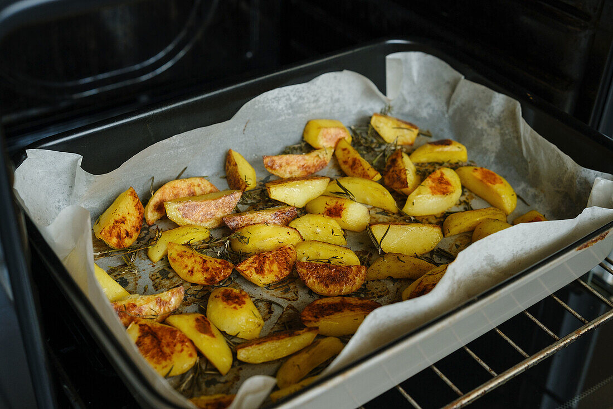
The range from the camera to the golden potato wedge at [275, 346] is 681 millimetres.
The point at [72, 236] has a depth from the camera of 675 millimetres.
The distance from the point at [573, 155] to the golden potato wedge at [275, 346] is 327 millimetres.
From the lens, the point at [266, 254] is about 753 millimetres away.
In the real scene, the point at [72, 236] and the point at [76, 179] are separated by 107 millimetres, point to point.
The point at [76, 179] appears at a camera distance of 770 millimetres.
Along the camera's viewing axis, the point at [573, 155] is 817 millimetres out.
